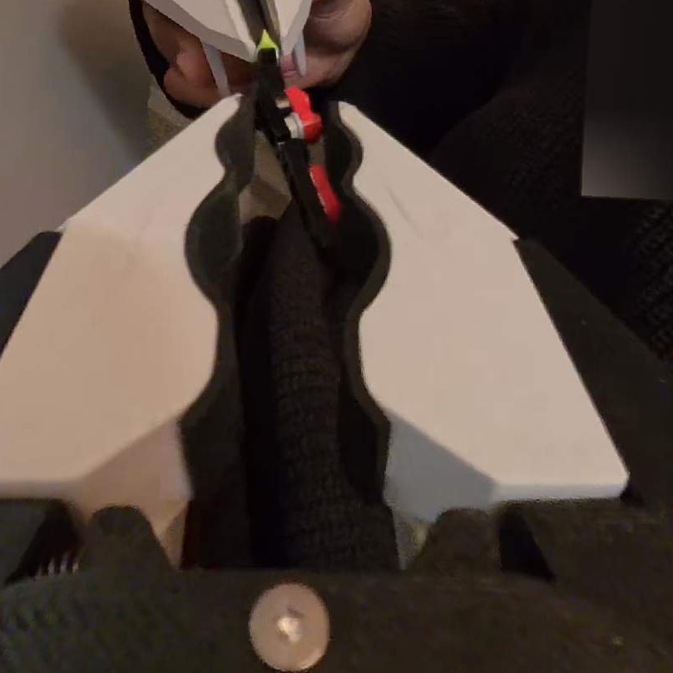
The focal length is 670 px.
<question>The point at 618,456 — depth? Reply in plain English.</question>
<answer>The scene depth at the point at 618,456 is 2.9 inches.</answer>
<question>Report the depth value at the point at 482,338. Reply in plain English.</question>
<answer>From the viewpoint of this photo, the point at 482,338 is 3.2 inches away.</answer>
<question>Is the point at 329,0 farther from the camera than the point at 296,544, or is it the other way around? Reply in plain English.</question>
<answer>Of the point at 329,0 and the point at 296,544, the one farther from the camera is the point at 329,0.</answer>
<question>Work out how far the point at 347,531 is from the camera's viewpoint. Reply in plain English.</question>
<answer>Seen from the camera, the point at 347,531 lies at a depth of 8.3 inches.</answer>
